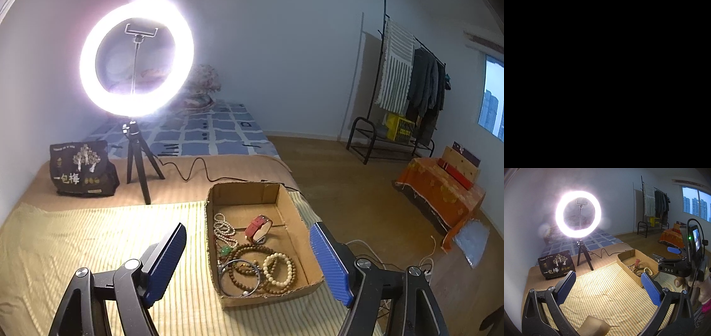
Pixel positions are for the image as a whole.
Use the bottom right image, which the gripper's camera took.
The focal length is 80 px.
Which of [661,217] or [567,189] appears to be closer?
[567,189]

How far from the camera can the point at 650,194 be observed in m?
1.513

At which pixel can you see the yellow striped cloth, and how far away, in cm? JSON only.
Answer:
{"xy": [607, 297], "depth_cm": 31.8}

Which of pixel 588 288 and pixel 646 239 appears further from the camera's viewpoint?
pixel 646 239

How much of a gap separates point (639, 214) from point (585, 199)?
2.204 meters

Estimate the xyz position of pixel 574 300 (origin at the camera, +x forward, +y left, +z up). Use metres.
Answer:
(0.294, 0.159, -0.241)

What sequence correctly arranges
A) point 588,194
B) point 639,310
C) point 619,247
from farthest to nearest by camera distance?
point 619,247, point 588,194, point 639,310

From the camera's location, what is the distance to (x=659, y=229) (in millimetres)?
2552

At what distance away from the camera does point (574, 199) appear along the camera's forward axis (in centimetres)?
32.0

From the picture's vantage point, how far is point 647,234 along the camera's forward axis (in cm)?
199.5

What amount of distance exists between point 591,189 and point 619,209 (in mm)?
849

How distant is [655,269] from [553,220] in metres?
1.756

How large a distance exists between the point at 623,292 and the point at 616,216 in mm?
1847

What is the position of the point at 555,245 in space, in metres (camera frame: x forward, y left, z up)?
(0.941, 0.734, 0.061)

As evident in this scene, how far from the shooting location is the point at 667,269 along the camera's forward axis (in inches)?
5.26

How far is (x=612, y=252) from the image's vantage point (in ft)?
2.237

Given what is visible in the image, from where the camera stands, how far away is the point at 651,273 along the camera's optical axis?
40.3 centimetres

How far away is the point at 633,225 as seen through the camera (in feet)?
7.232
